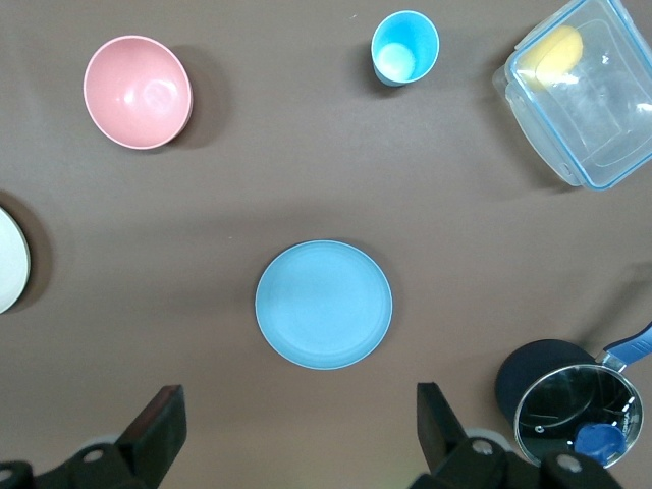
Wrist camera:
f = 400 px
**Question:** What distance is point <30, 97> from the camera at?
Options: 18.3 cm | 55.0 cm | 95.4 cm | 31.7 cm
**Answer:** 55.0 cm

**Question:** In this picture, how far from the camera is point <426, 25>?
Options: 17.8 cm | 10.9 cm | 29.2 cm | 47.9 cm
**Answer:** 47.9 cm

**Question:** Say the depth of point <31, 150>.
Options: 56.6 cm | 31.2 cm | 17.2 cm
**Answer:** 56.6 cm

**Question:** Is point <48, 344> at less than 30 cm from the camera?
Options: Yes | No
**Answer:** No

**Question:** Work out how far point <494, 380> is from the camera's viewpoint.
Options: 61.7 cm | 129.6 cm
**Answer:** 61.7 cm

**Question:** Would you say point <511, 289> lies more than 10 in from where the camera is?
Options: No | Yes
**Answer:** Yes

